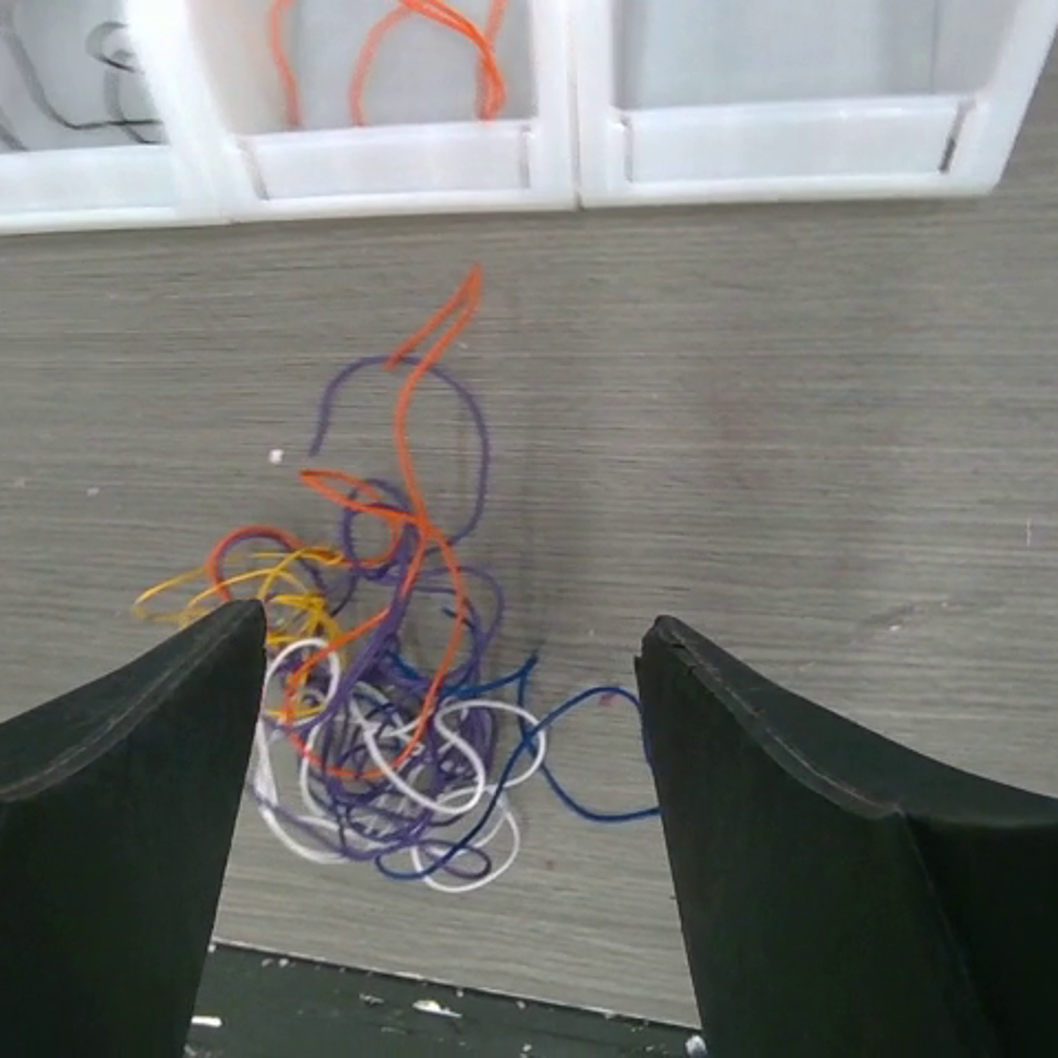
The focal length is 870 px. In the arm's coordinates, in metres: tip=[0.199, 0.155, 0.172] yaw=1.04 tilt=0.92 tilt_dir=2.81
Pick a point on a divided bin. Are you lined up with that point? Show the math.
Divided bin: pixel (7, 111)
Spot straight below the gripper: (573, 589)
Error right in the image ≈ -0.222 m
Error up in the image ≈ 0.187 m
Image right, in the arm's axes = (cos(yaw), sin(yaw)) = (cos(1.04), sin(1.04)) = (0.506, 0.862)
Image up, in the arm's axes = (-sin(yaw), cos(yaw)) = (-0.862, 0.506)
Move = error right * image right + error up * image up = -0.222 * (0.506, 0.862) + 0.187 * (-0.862, 0.506) = (-0.274, -0.097) m
New position = tip + move = (0.199, 0.155) + (-0.274, -0.097) = (-0.075, 0.058) m
Length of the move = sqrt((-0.274)^2 + (-0.097)^2) = 0.291 m
Lined up (within 0.02 m)? 0.291 >= 0.02, so no
